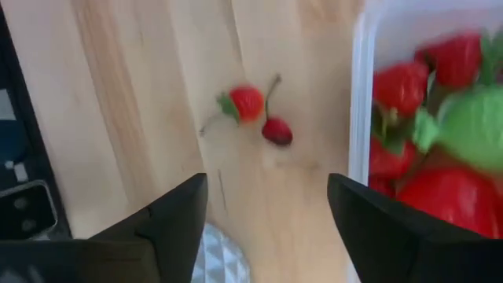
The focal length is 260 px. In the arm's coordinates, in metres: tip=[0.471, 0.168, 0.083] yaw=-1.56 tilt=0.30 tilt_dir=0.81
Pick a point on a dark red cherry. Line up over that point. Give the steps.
Dark red cherry: pixel (277, 130)
Where the gripper would land: (289, 149)
Error right in the image ≈ -0.008 m
Error up in the image ≈ 0.014 m
Image right, in the arm's axes = (cos(yaw), sin(yaw)) = (cos(-1.56), sin(-1.56)) = (0.011, -1.000)
Image up, in the arm's axes = (-sin(yaw), cos(yaw)) = (1.000, 0.011)
Move = error right × image right + error up × image up = -0.008 × (0.011, -1.000) + 0.014 × (1.000, 0.011) = (0.014, 0.008) m
Target = tip + move = (0.471, 0.168) + (0.014, 0.008) = (0.485, 0.176) m
Length of the move = √(0.014² + 0.008²) = 0.016 m
Lined up before the move (within 0.02 m)? 0.016 < 0.02, so yes
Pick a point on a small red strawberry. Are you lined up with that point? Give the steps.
Small red strawberry: pixel (245, 102)
Where the gripper would land: (289, 149)
Error right in the image ≈ -0.029 m
Error up in the image ≈ 0.033 m
Image right, in the arm's axes = (cos(yaw), sin(yaw)) = (cos(-1.56), sin(-1.56)) = (0.011, -1.000)
Image up, in the arm's axes = (-sin(yaw), cos(yaw)) = (1.000, 0.011)
Move = error right × image right + error up × image up = -0.029 × (0.011, -1.000) + 0.033 × (1.000, 0.011) = (0.033, 0.029) m
Target = tip + move = (0.471, 0.168) + (0.033, 0.029) = (0.504, 0.197) m
Length of the move = √(0.033² + 0.029²) = 0.044 m
Lined up (within 0.02 m)? 0.044 ≥ 0.02, so no
